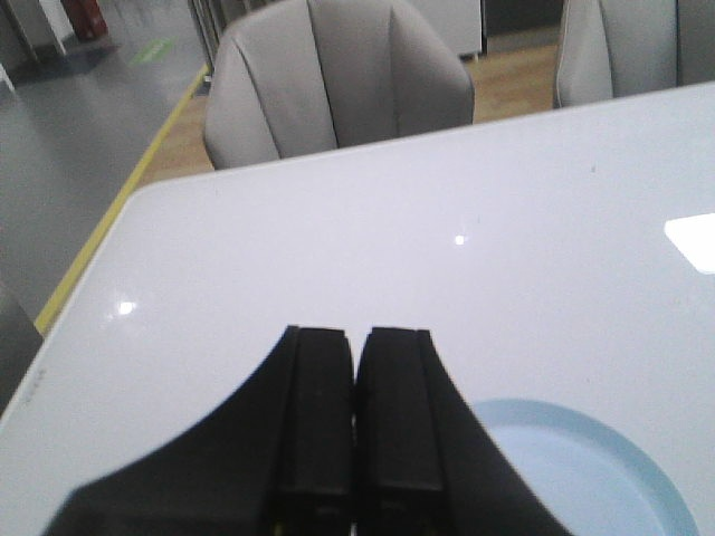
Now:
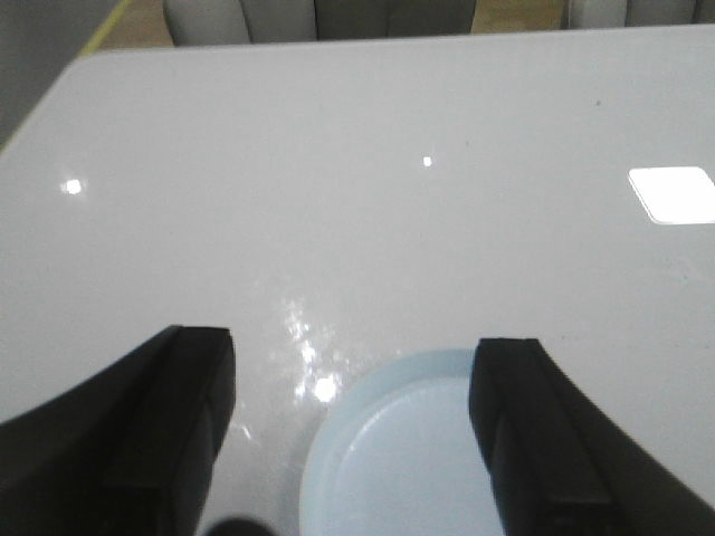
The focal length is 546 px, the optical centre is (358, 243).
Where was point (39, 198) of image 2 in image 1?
[112, 314]
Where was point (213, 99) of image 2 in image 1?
[253, 211]
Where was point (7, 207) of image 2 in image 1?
[85, 325]
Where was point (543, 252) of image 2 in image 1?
[562, 309]
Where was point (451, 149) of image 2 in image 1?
[467, 226]
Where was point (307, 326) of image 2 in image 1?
hidden
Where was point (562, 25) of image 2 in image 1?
[554, 104]
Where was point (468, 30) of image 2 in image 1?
[471, 121]
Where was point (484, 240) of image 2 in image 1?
[506, 304]
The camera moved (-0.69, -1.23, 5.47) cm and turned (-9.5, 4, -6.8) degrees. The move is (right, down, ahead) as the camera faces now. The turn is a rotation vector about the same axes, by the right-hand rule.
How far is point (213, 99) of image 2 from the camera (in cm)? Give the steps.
Same point in image 1: (253, 211)
Lens distortion: small
Without the rotation = (253, 211) rotated by (9.5, -4, 6.8) degrees = (220, 102)
Parallax in x = 220 - 213 = 7 px, too small to triangulate
Depth by eye ≈ 62.2 cm
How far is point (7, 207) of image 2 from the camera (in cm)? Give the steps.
Same point in image 1: (85, 325)
Lens distortion: small
Without the rotation = (85, 325) rotated by (9.5, -4, 6.8) degrees = (35, 199)
Parallax in x = 35 - 7 = 28 px
Pixels from centre = 35 - 358 = -323 px
Depth = (focal length × move right - pixels from centre × move ahead) / parallax = (546 × (-0.69) - (-323) × 5.47) / 28 = (-376.74 - (-1766.81)) / 28 = 1390.07 / 28 = 49.6 cm
